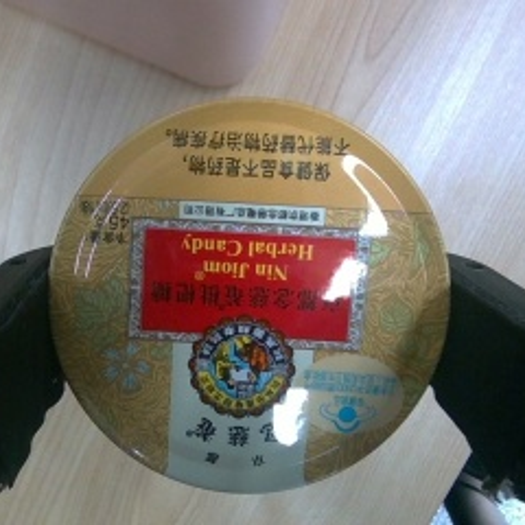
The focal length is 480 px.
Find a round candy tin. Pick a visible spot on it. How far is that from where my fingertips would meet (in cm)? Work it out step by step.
Where the fingertips would meet: pixel (235, 294), depth ≈ 11.4 cm
Round candy tin: pixel (250, 272), depth ≈ 8.1 cm
Forward = object depth − fingertip depth = 8.1 − 11.4 = -3.3 cm
Right of the fingertips ≈ 0.0 cm
Down from the fingertips ≈ -0.6 cm
Total distance = √(forward² + right² + down²) = √((-3.3)² + 0.0² + (-0.6)²) = 3.4 cm
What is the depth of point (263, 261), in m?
0.080
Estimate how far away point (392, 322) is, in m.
0.082
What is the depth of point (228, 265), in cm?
8.1
